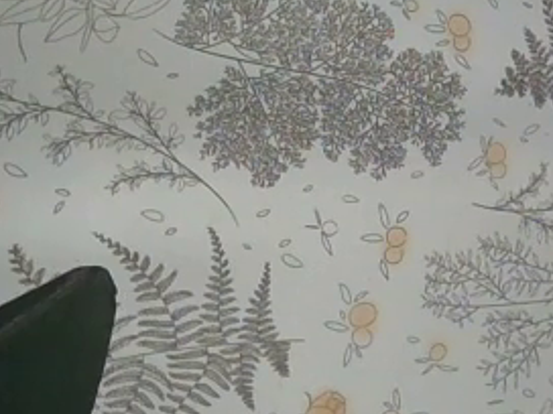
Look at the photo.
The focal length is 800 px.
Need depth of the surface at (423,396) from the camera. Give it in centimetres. 35.7
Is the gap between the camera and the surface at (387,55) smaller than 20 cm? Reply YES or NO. NO
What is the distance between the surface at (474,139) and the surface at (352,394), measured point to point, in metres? 0.125
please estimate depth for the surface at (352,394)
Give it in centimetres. 34.6
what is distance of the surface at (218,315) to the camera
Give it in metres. 0.322
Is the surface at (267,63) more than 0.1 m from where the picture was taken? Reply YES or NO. YES
